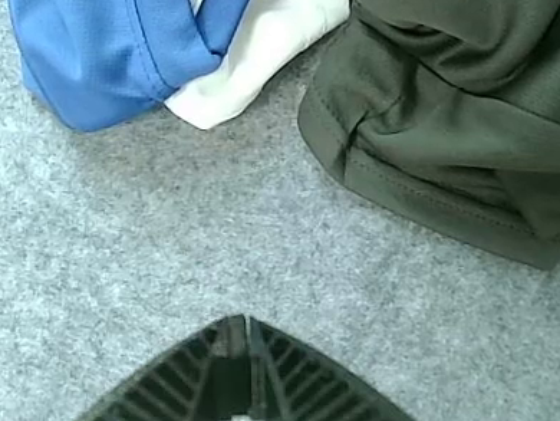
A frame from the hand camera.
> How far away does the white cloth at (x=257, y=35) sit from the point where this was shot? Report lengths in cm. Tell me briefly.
Maybe 23.5 cm.
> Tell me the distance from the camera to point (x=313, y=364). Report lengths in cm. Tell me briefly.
11.2 cm, roughly.
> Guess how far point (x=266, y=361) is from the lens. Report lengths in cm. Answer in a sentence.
Point (x=266, y=361) sits about 11.5 cm away.
